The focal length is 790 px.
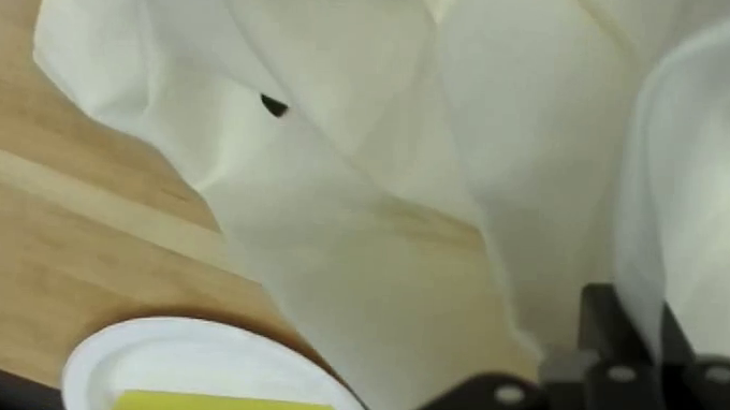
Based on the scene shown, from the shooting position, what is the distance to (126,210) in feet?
1.521

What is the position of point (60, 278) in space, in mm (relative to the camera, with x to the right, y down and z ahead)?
(-182, 46, 512)

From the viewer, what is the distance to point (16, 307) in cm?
53.9

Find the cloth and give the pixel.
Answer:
(539, 84)

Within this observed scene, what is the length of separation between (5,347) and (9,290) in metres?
0.057

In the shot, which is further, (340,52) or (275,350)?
(275,350)

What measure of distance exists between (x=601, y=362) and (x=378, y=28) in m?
0.126

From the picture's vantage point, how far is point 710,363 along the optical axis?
123 millimetres

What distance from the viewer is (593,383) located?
118 mm

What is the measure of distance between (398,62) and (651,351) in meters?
0.117

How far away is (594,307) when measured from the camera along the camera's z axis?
0.492ft

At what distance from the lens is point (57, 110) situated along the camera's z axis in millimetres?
434

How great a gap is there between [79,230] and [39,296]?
0.073 metres

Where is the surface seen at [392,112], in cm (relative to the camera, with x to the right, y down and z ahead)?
(0.8, -2.6, 22.2)

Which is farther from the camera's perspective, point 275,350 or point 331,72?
point 275,350

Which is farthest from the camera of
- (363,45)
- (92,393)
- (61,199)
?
(92,393)

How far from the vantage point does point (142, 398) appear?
0.548 meters

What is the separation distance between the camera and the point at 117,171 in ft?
1.472
